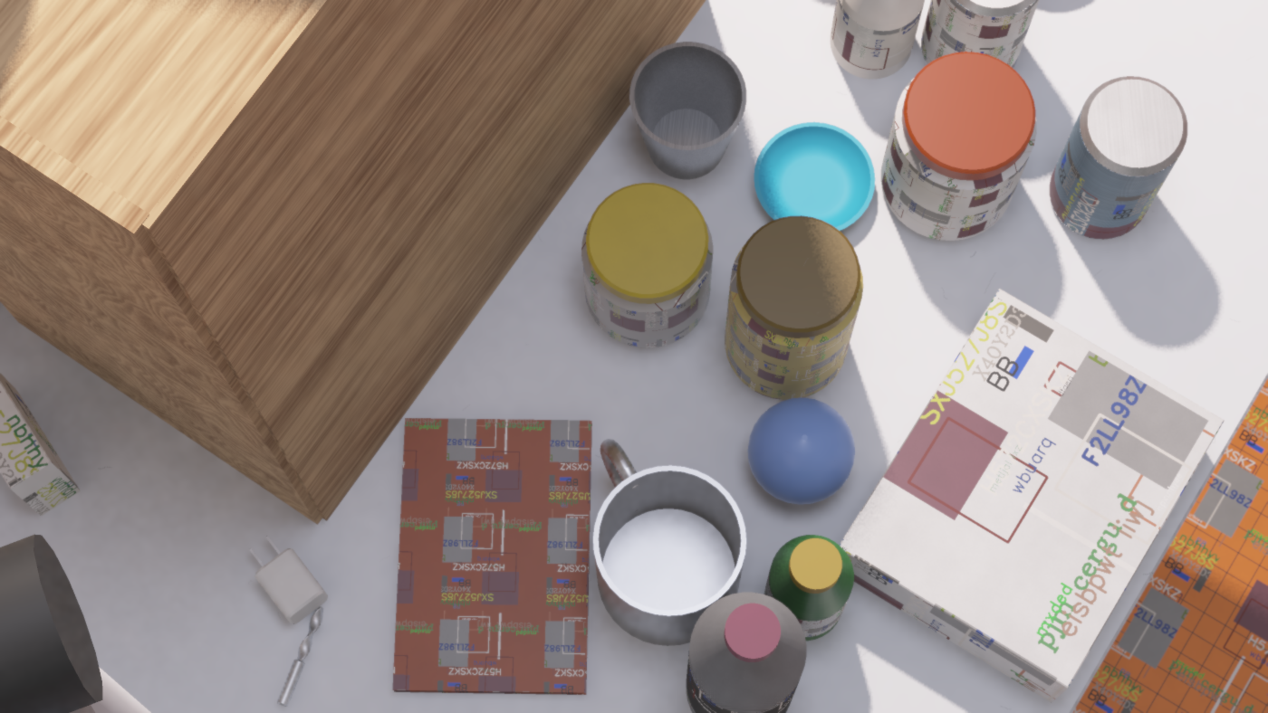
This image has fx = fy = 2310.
Tell which is farther away: the point at (1128, 635) or the mug at (665, 547). The point at (1128, 635).
depth of the jar at (792, 307) 1.35 meters.
Am I right that the point at (268, 370) is closer to the camera than the can at (1118, 156), or not? Answer yes or no. Yes.
Work out how far the plug at (290, 584) is from the camera's viewpoint. 1.42 meters.
What depth would a depth sensor at the camera report for the point at (585, 26)? 1.34 meters.
